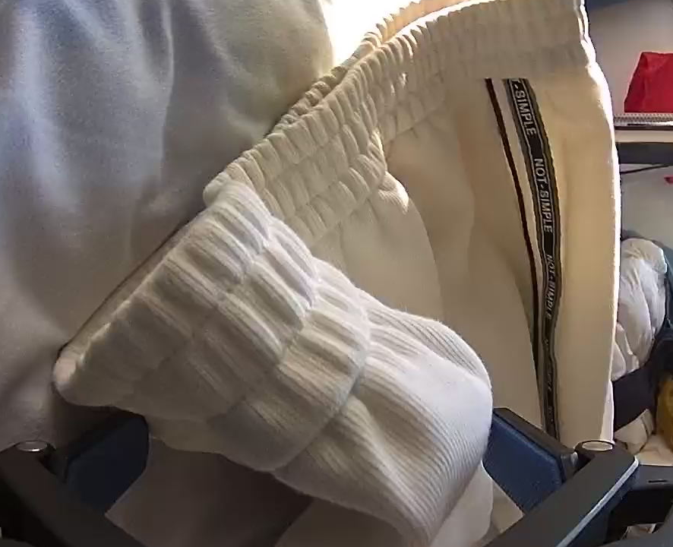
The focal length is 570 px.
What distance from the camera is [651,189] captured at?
1.479 m

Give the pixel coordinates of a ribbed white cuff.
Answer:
(281, 350)

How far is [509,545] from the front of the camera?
0.226 feet

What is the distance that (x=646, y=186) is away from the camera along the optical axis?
1481 millimetres

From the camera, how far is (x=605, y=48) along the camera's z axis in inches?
56.34

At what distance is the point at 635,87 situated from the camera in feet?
4.145
